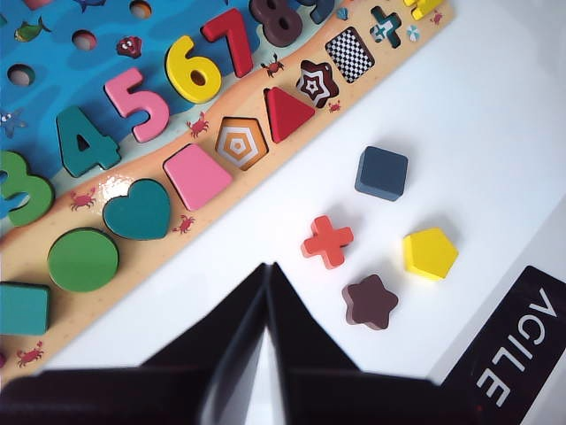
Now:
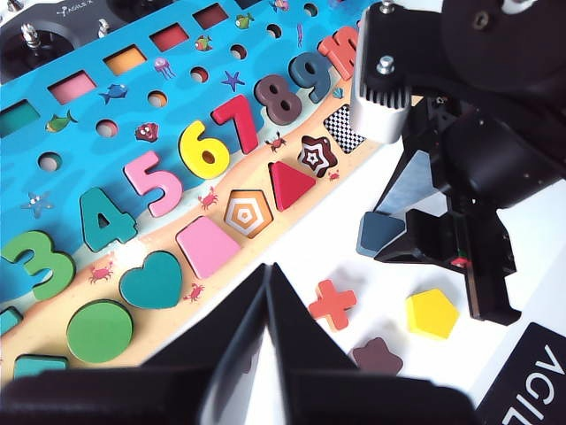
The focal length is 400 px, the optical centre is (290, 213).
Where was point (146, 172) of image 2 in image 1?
[129, 91]
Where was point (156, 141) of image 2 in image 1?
[139, 57]
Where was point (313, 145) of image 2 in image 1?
[313, 72]
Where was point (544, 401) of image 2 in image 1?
[534, 342]
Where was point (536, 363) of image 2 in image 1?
[529, 306]
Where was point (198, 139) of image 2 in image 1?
[186, 57]
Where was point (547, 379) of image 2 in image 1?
[539, 321]
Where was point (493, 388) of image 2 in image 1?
[486, 328]
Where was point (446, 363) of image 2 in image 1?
[440, 302]
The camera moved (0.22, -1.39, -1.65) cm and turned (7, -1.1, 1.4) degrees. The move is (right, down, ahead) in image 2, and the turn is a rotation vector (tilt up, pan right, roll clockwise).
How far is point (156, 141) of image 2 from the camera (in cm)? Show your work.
In image 1: (139, 57)
Lens distortion: small
With the camera's turn undone = (139, 57) rotated by (-7, 1.1, -1.4) degrees = (150, 115)
Disparity in y = 115 - 141 = -26 px
Pixels from centre = 115 - 213 = -98 px
Depth = (focal length * move down - pixels from centre * move ahead) / disparity = (400 * (-1.39) - (-98) * (-1.65)) / (-26) = (-556 - 161.7) / (-26) = -717.7 / (-26) = 27.6 cm
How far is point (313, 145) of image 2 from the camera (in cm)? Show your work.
In image 1: (313, 72)
Lens distortion: small
With the camera's turn undone = (313, 72) rotated by (-7, 1.1, -1.4) degrees = (317, 124)
Disparity in y = 124 - 145 = -21 px
Pixels from centre = 124 - 213 = -89 px
Depth = (focal length * move down - pixels from centre * move ahead) / disparity = (400 * (-1.39) - (-89) * (-1.65)) / (-21) = (-556 - 146.85) / (-21) = -702.85 / (-21) = 33.5 cm
